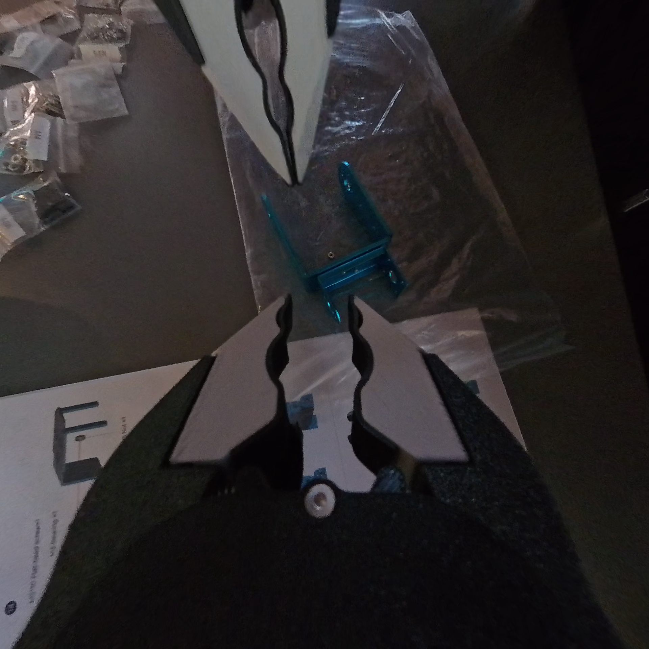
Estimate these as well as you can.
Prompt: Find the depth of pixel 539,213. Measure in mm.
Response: Approximately 185 mm.

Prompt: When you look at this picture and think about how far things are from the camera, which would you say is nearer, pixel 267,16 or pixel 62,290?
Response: Pixel 62,290 is closer to the camera.

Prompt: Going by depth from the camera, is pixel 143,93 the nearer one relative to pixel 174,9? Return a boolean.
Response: false

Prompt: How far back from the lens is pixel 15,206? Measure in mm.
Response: It's 179 mm away.

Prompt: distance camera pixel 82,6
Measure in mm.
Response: Looks like 228 mm.

